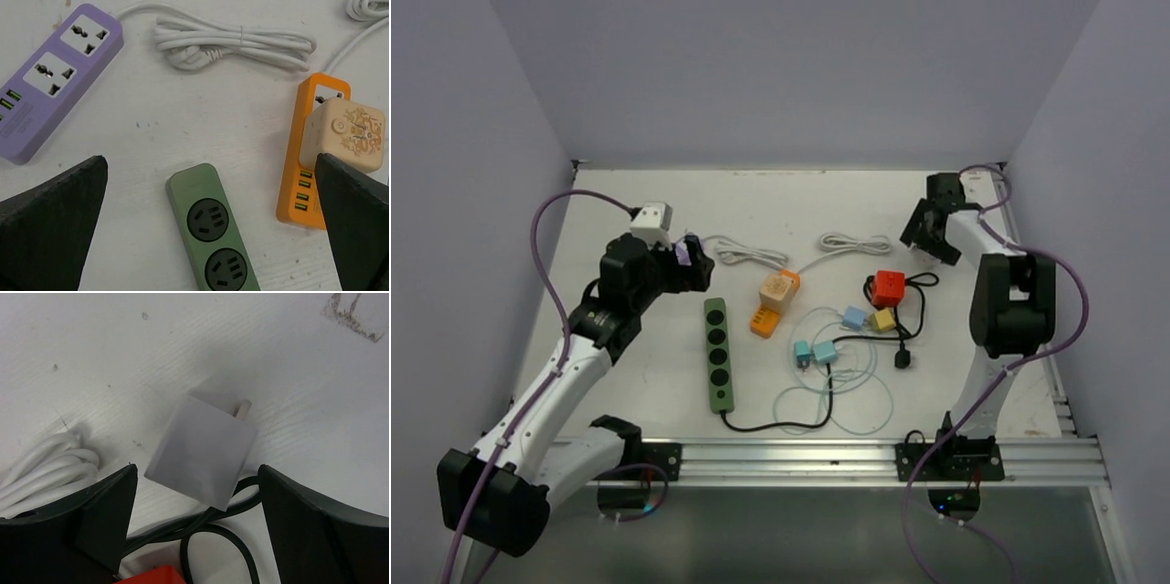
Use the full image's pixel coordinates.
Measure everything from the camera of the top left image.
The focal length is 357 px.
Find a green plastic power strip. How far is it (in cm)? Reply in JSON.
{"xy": [218, 248], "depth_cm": 30.3}
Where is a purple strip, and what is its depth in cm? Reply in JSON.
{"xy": [48, 84], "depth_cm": 31.2}
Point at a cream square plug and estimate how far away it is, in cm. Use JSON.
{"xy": [349, 137], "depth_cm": 29.9}
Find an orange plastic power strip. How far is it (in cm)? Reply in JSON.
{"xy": [298, 193], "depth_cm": 33.5}
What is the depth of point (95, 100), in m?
0.347
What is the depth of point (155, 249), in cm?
31.8
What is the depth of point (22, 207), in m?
0.089
